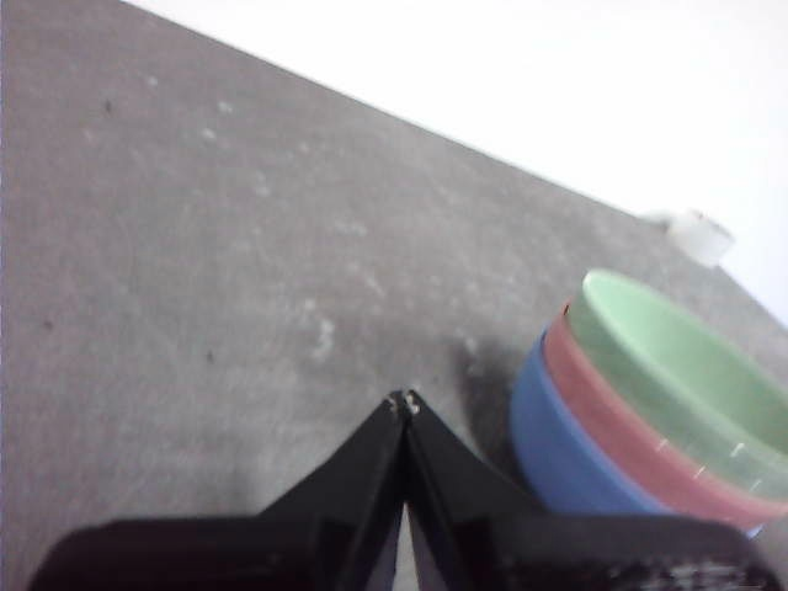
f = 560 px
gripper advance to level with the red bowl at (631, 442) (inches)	4
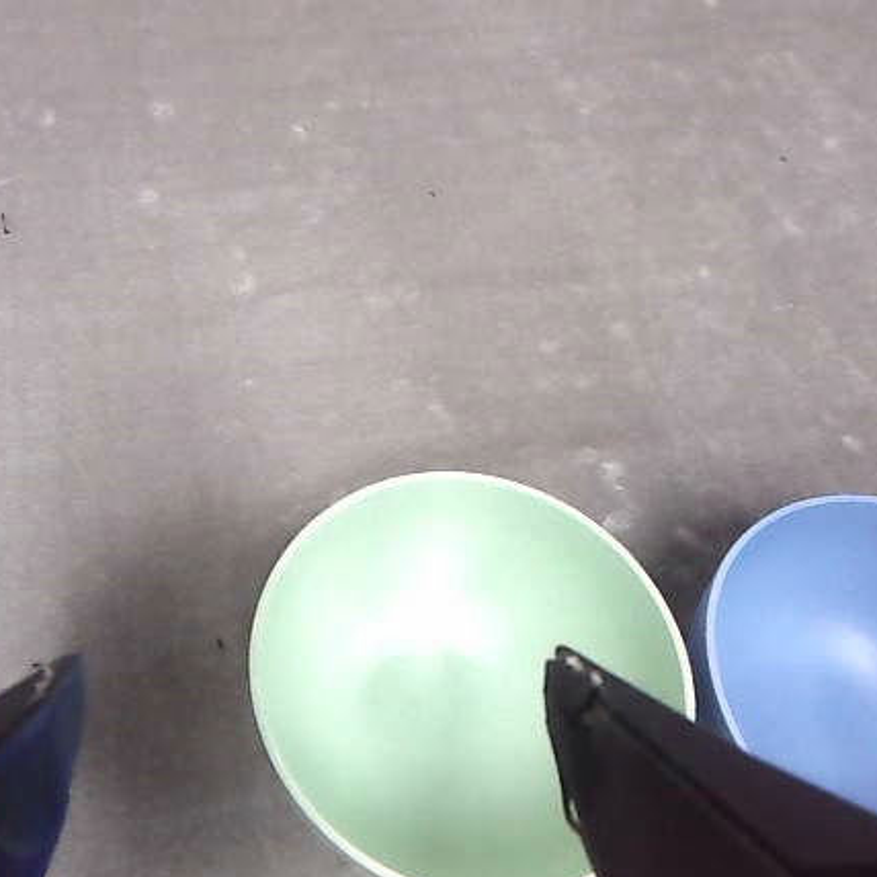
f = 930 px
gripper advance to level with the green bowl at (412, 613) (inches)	9
